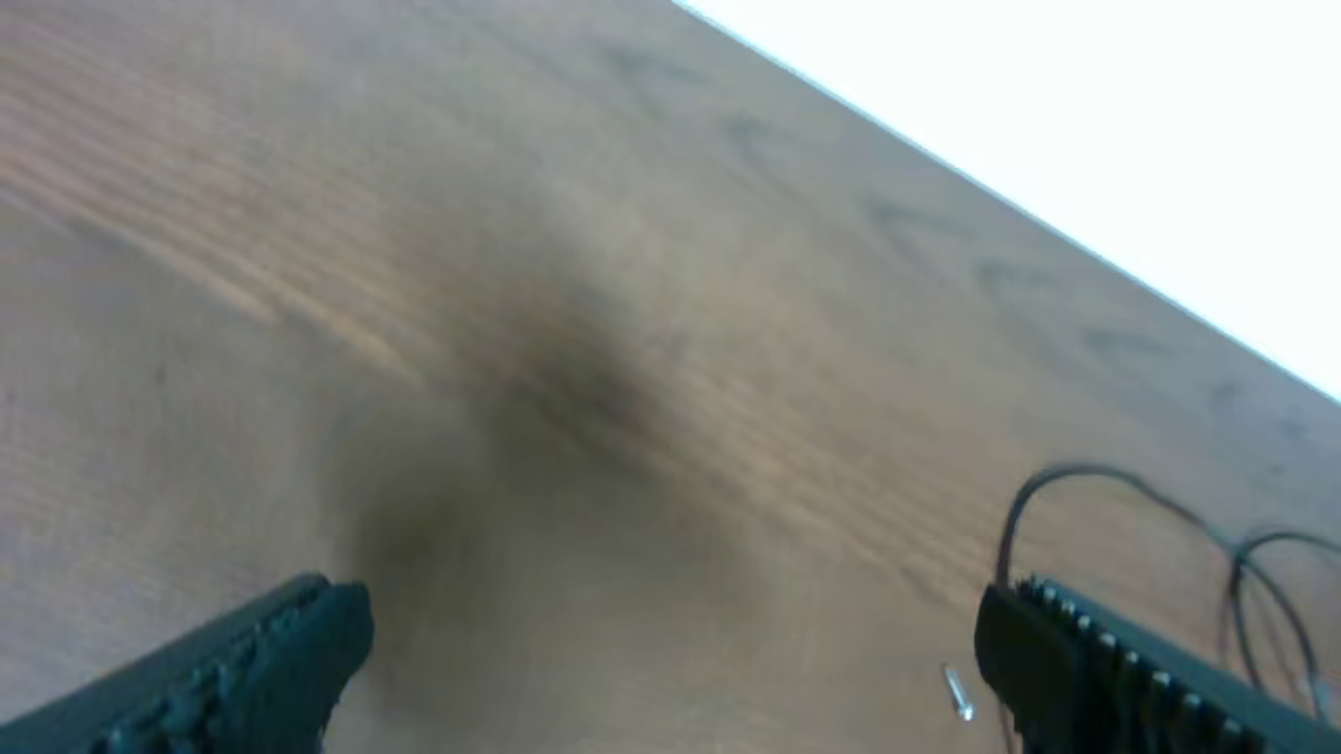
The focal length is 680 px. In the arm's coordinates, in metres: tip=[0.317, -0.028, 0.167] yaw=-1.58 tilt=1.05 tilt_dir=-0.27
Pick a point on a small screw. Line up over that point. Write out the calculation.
Small screw: at (952, 677)
Spot straight below the gripper: (458, 709)
Error right in the picture ~ 0.224 m
Error up in the picture ~ 0.023 m
Picture right, in the arm's axes = (cos(yaw), sin(yaw)) = (cos(-1.58), sin(-1.58)) = (-0.009, -1.000)
Picture up, in the arm's axes = (-sin(yaw), cos(yaw)) = (1.000, -0.009)
Move = error right * picture right + error up * picture up = 0.224 * (-0.009, -1.000) + 0.023 * (1.000, -0.009) = (0.021, -0.224) m
Target = tip + move = (0.317, -0.028) + (0.021, -0.224) = (0.338, -0.252) m
Length of the move = sqrt(0.021**2 + (-0.224)**2) = 0.225 m
Lined up before the move (within 0.02 m)? 0.225 >= 0.02, so no
